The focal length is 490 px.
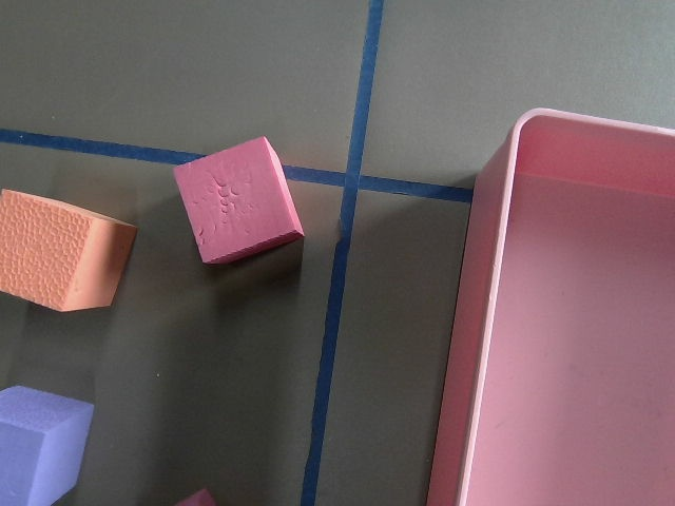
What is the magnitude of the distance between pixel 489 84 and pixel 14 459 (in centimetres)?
39.8

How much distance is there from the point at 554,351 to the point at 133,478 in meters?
0.314

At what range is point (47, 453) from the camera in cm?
30.2

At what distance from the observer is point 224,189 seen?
0.296 meters

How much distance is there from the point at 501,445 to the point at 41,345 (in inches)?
13.30

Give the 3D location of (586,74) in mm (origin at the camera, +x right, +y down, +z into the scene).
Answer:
(180, -129, 353)

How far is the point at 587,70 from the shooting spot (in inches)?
13.90

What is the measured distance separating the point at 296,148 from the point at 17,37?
225 millimetres

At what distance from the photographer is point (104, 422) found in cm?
35.1

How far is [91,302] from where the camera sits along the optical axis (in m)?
0.323

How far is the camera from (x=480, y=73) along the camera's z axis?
354 millimetres

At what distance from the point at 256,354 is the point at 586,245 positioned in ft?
0.815

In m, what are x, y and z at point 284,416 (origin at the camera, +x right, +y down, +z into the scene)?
(-0.039, 0.119, 0.349)

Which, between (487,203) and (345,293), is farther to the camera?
(345,293)

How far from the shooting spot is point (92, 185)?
0.356 metres

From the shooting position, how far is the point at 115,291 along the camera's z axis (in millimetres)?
353

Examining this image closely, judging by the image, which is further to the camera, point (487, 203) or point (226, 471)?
point (226, 471)

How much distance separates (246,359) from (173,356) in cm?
5.3

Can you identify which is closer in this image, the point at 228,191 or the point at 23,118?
the point at 228,191

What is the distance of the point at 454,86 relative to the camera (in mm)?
354

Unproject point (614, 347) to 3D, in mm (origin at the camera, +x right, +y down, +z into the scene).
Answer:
(195, 68, 344)
